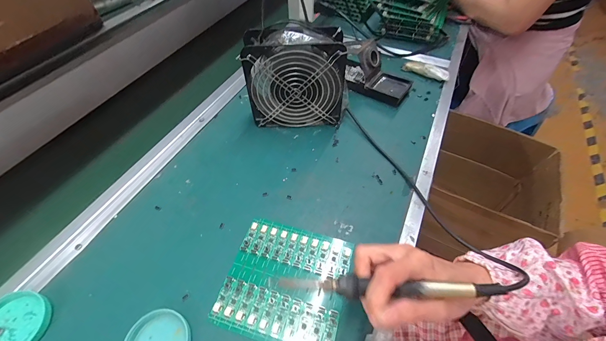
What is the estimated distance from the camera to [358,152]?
1.480 feet

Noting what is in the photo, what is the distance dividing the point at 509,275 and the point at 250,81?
0.402 m

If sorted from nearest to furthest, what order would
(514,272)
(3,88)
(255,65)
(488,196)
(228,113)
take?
(514,272)
(255,65)
(228,113)
(3,88)
(488,196)

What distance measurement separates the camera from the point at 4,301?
0.309 metres

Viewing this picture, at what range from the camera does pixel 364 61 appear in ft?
1.659

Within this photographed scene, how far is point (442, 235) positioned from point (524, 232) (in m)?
0.202

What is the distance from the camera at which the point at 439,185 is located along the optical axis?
120.4 centimetres

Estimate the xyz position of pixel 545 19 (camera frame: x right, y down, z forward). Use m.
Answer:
(0.645, -0.402, 0.733)

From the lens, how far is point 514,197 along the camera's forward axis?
1.024 metres

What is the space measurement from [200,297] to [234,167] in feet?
0.627

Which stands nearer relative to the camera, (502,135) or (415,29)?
(415,29)

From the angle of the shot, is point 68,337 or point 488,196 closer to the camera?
point 68,337

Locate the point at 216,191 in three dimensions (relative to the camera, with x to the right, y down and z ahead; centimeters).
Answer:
(-12.9, 3.1, 41.0)

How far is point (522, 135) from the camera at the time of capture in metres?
0.898

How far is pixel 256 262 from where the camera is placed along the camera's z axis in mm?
344

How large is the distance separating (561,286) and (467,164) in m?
0.889

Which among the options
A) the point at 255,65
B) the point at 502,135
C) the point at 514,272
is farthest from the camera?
the point at 502,135

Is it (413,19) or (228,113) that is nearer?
(228,113)

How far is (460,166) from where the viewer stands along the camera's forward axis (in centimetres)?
110.7

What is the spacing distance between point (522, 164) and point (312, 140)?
0.906 meters

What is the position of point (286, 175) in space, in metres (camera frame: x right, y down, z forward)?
(-0.025, 0.008, 0.426)

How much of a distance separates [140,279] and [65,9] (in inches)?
26.51

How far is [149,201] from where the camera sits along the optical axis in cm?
40.1
